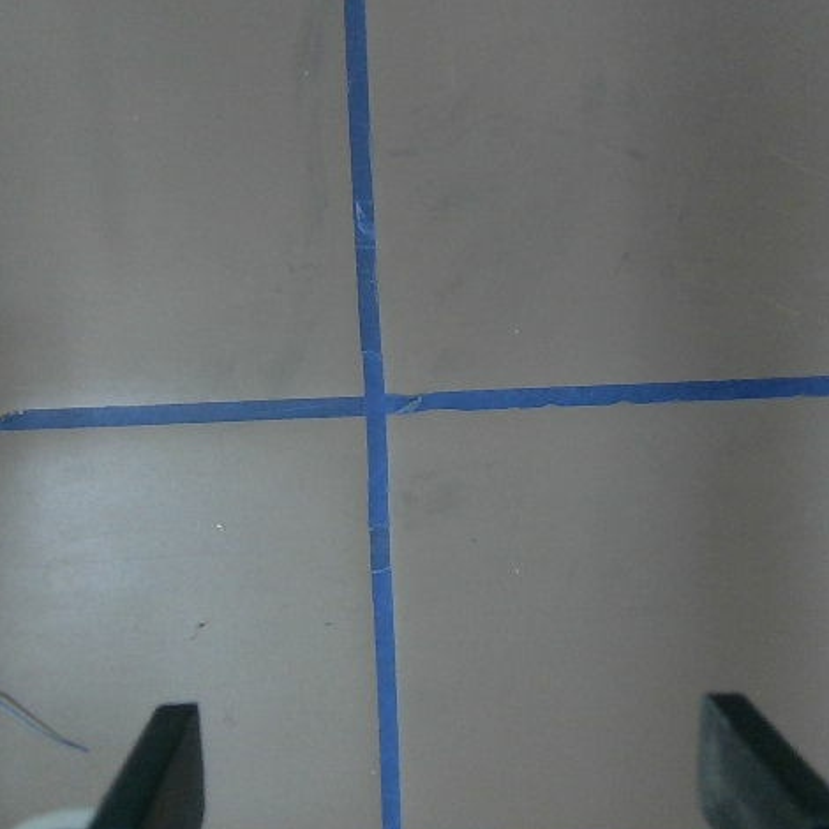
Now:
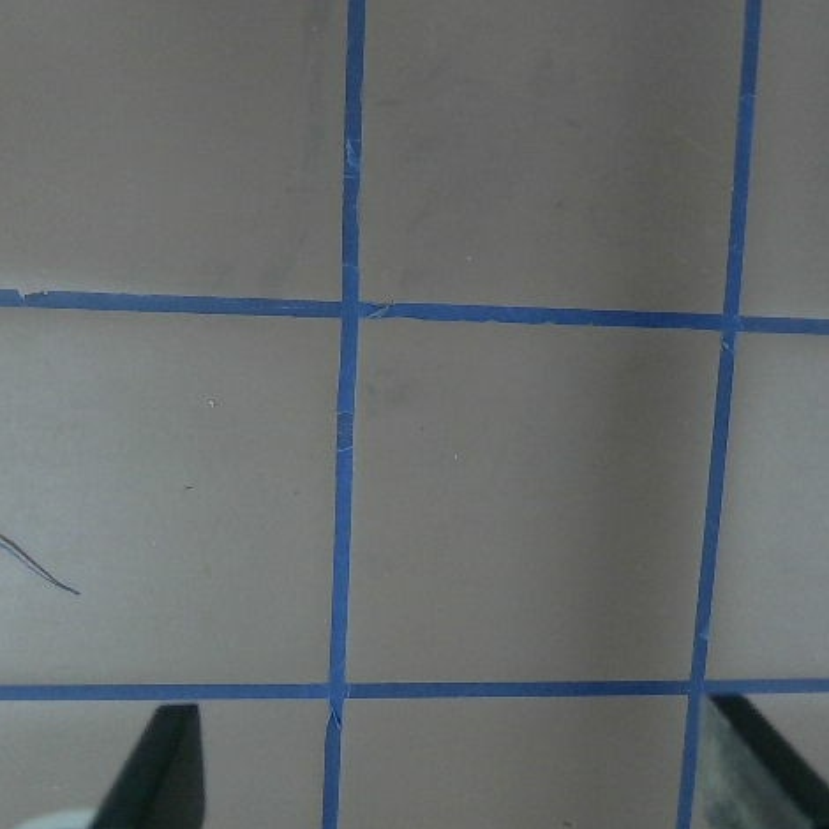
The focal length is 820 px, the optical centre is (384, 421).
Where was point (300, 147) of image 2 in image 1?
[301, 217]
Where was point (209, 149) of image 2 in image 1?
[193, 229]
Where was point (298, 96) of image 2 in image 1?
[294, 156]
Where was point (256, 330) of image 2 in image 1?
[265, 438]
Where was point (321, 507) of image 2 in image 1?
[358, 639]
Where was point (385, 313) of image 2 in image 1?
[417, 406]
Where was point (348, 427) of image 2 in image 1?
[383, 544]
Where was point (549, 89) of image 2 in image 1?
[603, 114]
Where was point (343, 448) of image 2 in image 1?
[378, 570]
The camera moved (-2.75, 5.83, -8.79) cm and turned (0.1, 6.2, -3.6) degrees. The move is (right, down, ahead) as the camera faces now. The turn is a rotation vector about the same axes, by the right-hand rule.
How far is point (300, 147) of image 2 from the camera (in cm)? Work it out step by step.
Match in image 1: (301, 217)
Lens distortion: small
With the camera's turn undone = (301, 217) rotated by (-0.1, -6.2, 3.6) degrees = (223, 208)
Shift in x = 223 - 300 = -77 px
Pixels from centre = 223 - 384 = -161 px
Depth = (focal length * move right - pixels from centre * move ahead) / shift = (820 * (-2.75) - (-161) * (-8.79)) / (-77) = (-2255 - 1415.19) / (-77) = -3670.19 / (-77) = 47.7 cm
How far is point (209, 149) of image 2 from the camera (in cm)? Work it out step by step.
Match in image 1: (193, 229)
Lens distortion: small
With the camera's turn undone = (193, 229) rotated by (-0.1, -6.2, 3.6) degrees = (110, 210)
Shift in x = 110 - 209 = -99 px
Pixels from centre = 110 - 384 = -274 px
Depth = (focal length * move right - pixels from centre * move ahead) / shift = (820 * (-2.75) - (-274) * (-8.79)) / (-99) = (-2255 - 2408.46) / (-99) = -4663.46 / (-99) = 47.1 cm
